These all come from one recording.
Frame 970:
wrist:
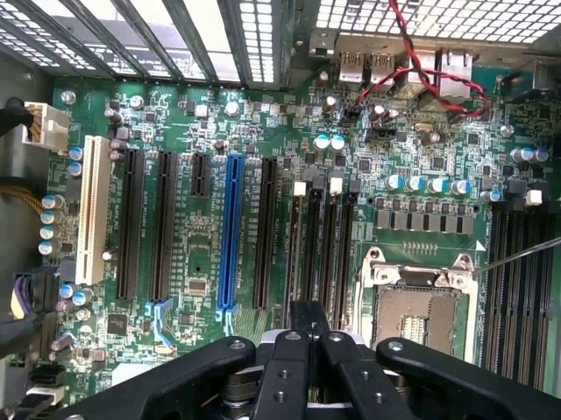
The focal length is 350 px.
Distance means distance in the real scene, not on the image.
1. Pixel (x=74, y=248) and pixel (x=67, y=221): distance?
1.7 cm
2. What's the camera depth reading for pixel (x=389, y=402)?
7.5 cm
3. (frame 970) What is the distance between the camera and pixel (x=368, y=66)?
20.1 cm
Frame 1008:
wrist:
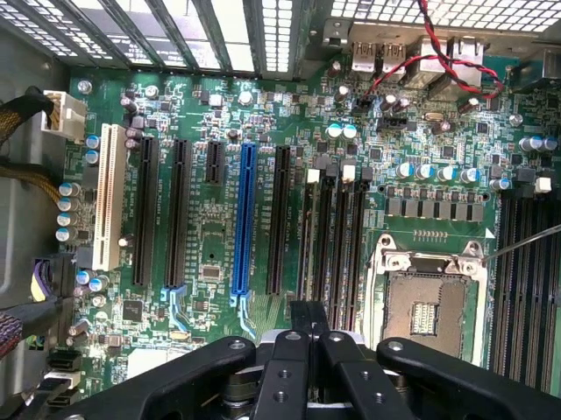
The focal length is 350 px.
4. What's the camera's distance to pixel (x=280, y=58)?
18.4 cm
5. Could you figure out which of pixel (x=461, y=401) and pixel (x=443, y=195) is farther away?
pixel (x=443, y=195)
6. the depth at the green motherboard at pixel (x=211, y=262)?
21.6 cm
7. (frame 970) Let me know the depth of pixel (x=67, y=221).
20.9 cm
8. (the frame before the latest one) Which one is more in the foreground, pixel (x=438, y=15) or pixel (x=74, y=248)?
pixel (x=438, y=15)
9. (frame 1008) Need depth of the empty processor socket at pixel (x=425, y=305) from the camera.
21.5 cm
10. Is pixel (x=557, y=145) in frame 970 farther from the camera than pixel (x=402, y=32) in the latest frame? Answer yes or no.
yes
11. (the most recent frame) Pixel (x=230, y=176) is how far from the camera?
21.5 cm
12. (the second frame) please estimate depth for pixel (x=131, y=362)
21.1 cm
